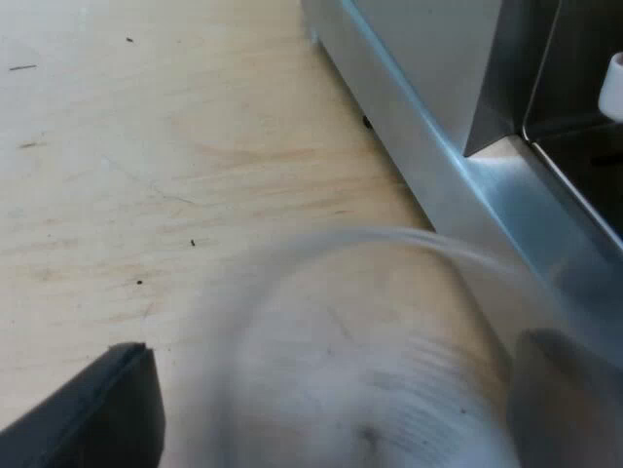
Which of these is closer to the viewer: the espresso machine seen at x=438, y=146 or the bench seen at x=146, y=146? Use a full sentence.
=> Between the bench seen at x=146, y=146 and the espresso machine seen at x=438, y=146, the nearer to the camera turns out to be the espresso machine.
i need the depth for pixel x=129, y=105
Use a full sentence.
=> The distance between the camera and pixel x=129, y=105 comes out to 27.9 cm.
Checking: how far is the bench seen at x=146, y=146 from the espresso machine seen at x=438, y=146? Use a full sentence.
=> The real-world distance between the bench seen at x=146, y=146 and the espresso machine seen at x=438, y=146 is approximately 13.2 cm.
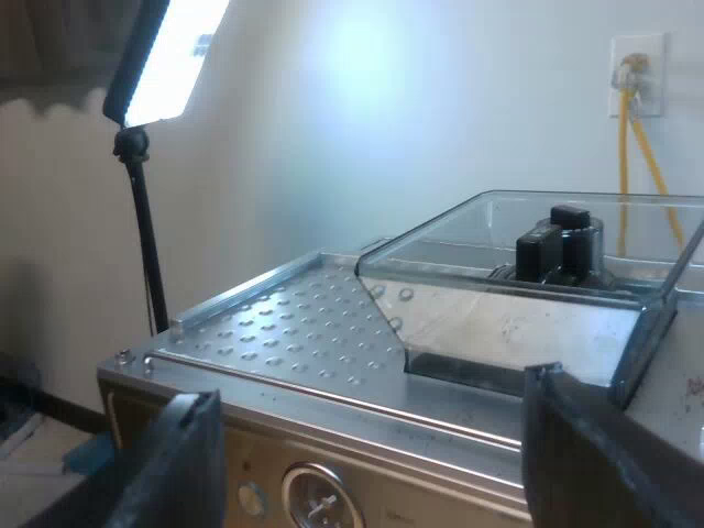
Which of these is closer to the viewer: the lit panel lamp seen at x=165, y=66 or the round gauge seen at x=319, y=495? Use a full sentence.
=> Between the round gauge seen at x=319, y=495 and the lit panel lamp seen at x=165, y=66, the nearer to the camera turns out to be the round gauge.
i need the depth for the wall socket seen at x=638, y=72
Use a full sentence.
=> The distance between the camera and the wall socket seen at x=638, y=72 comes out to 98.8 cm.
Checking: how far is the lit panel lamp seen at x=165, y=66 from the wall socket seen at x=638, y=72? Use a full sentence.
=> The real-world distance between the lit panel lamp seen at x=165, y=66 and the wall socket seen at x=638, y=72 is approximately 71.2 cm.
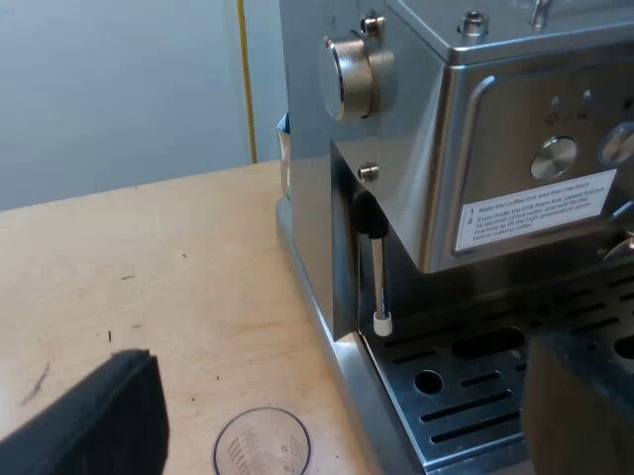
Which of these is closer to the viewer: pixel x=359, y=223 or the espresso machine seen at x=446, y=148? Use a full sentence.
=> Between the espresso machine seen at x=446, y=148 and pixel x=359, y=223, the nearer to the camera turns out to be the espresso machine seen at x=446, y=148.
i need the depth for pixel x=175, y=145
Use a full sentence.
=> The distance between the camera and pixel x=175, y=145 comes out to 110.5 cm.
Checking: how far is pixel x=338, y=395 from the espresso machine seen at x=446, y=148? Use a full sentence.
=> The real-world distance between pixel x=338, y=395 and the espresso machine seen at x=446, y=148 is approximately 29.8 cm.
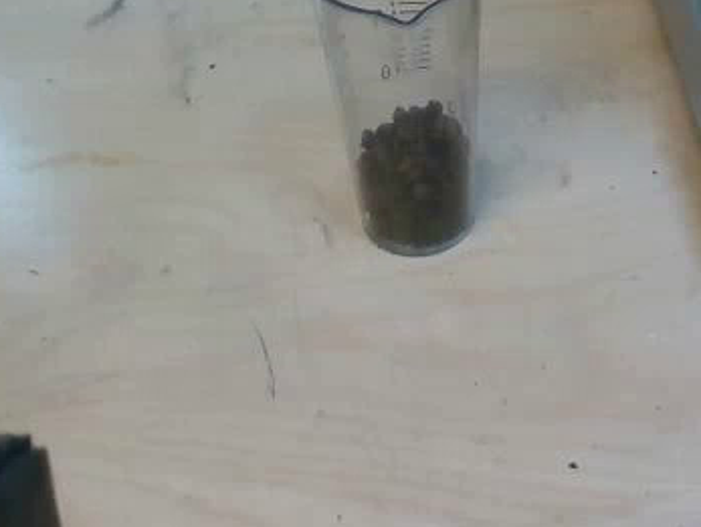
i need the depth for the beans seen at x=415, y=170
Use a full sentence.
=> The distance between the camera and the beans seen at x=415, y=170 comes out to 38.9 cm.
Checking: how far is the table seen at x=120, y=392 from pixel x=378, y=204? Use a full sentence.
=> The real-world distance between the table seen at x=120, y=392 and pixel x=378, y=204 is approximately 10.5 cm.
